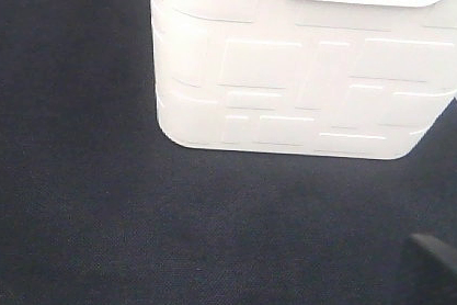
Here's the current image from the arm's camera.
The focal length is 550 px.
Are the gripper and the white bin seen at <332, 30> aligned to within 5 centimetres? no
